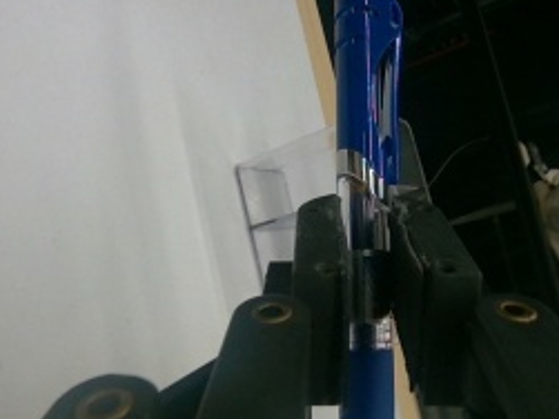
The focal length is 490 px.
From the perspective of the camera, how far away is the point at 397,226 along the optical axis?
87 millimetres

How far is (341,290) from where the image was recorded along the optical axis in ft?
0.250

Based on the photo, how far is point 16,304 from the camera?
184 millimetres

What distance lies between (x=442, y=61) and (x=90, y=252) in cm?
165.2

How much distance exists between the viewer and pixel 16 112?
204mm

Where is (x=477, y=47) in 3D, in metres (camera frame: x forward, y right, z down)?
(1.456, 0.619, -0.504)

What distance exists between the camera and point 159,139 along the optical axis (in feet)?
0.873

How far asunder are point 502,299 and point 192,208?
219mm

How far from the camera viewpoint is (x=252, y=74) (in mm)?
366

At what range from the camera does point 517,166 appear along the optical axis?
1095 mm

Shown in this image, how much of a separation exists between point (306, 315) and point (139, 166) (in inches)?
7.84

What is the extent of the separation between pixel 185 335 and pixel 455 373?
0.190 m

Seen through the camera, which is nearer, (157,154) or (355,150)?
(355,150)

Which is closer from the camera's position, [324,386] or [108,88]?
[324,386]

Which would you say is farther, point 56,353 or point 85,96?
point 85,96

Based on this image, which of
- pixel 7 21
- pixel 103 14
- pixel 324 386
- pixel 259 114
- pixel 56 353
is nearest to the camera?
pixel 324 386

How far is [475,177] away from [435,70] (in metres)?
0.403

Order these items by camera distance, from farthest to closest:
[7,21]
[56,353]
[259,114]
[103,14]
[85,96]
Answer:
[259,114], [103,14], [85,96], [7,21], [56,353]

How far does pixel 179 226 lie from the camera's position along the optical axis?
0.261 meters

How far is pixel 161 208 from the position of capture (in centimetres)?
25.5

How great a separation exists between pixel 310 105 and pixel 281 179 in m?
0.107

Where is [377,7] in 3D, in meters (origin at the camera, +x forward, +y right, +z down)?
(0.094, 0.019, -0.040)

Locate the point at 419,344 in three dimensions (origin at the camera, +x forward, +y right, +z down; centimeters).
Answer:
(7.5, 2.2, 2.1)
